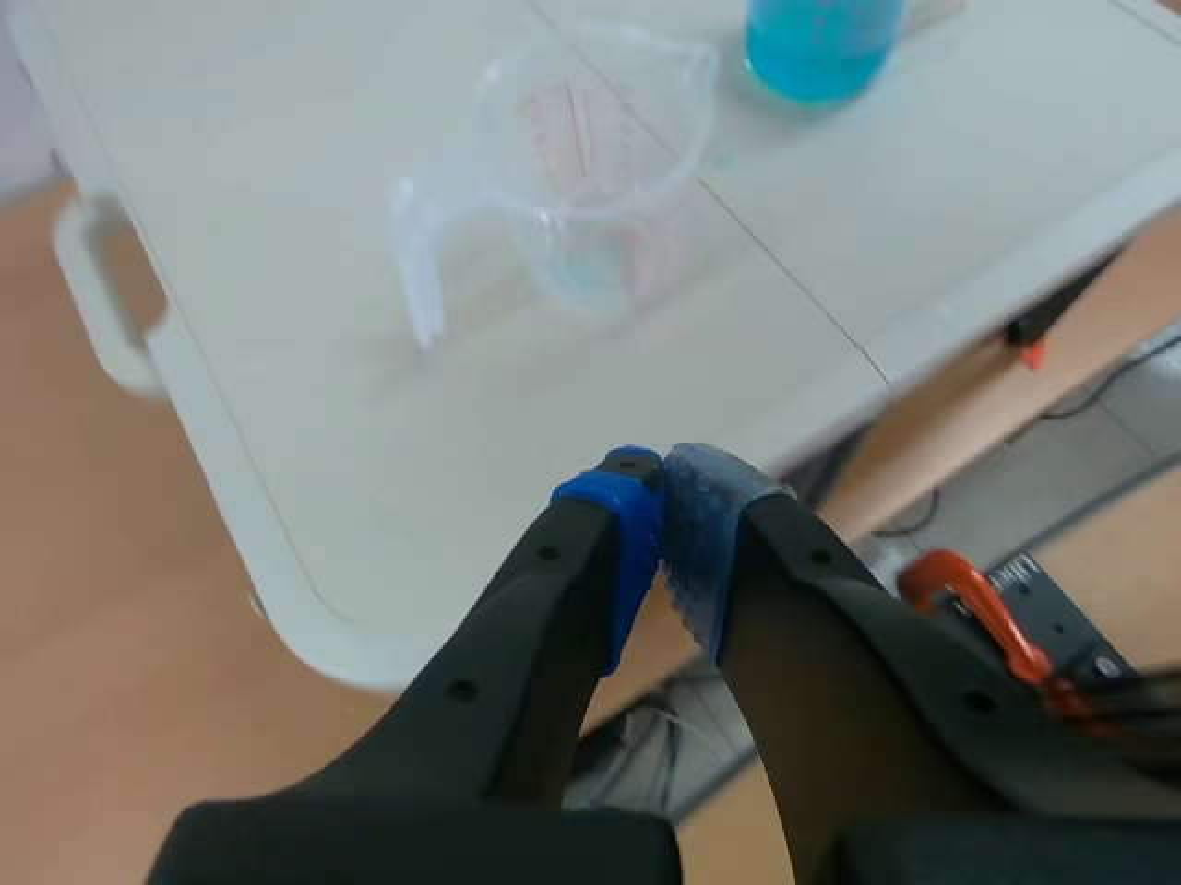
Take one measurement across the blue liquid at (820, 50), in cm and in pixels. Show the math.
True size ≈ 7.0 cm
Edges: (748, 50), (890, 50)
Apparent size = 890 − 748 = 142 px
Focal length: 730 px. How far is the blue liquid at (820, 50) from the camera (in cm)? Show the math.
Distance = focal length × true size ÷ apparent size = 730 × 7.0 ÷ 142 = 36.0 cm
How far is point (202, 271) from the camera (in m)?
0.36
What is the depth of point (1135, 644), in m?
0.45
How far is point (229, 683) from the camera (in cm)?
50.4
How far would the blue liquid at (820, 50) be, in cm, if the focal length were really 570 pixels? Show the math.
Distance = focal length × true size ÷ apparent size = 570 × 7.0 ÷ 142 = 28.1 cm
